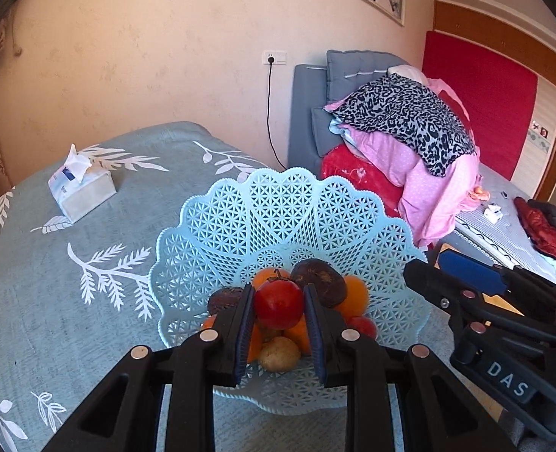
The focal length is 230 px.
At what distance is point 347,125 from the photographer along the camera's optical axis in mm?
1236

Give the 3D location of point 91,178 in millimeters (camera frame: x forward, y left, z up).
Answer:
(246, 262, 69)

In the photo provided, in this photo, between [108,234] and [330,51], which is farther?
[330,51]

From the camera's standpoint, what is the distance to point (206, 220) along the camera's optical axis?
21.1cm

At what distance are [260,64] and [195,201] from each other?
127.8 centimetres

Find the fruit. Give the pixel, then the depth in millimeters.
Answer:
(353,292), 165 millimeters

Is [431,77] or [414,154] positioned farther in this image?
[431,77]

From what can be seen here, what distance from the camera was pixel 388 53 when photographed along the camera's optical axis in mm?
1477

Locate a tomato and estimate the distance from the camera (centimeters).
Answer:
[279, 304], 10.8 centimeters

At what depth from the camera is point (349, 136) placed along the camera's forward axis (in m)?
1.25

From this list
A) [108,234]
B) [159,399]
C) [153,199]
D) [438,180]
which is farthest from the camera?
[438,180]

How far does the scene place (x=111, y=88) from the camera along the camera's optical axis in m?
0.69

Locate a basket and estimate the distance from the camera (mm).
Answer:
[281, 216], 245 mm

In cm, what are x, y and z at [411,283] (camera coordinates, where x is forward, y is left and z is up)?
(11.9, -7.9, -3.4)

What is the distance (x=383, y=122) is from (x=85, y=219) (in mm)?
1290

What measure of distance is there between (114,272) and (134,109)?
0.98 metres

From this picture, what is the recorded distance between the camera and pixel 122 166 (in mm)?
350

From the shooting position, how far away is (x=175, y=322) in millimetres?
133

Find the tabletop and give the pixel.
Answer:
(36,284)

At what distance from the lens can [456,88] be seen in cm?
205.0

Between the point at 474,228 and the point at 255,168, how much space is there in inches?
43.61
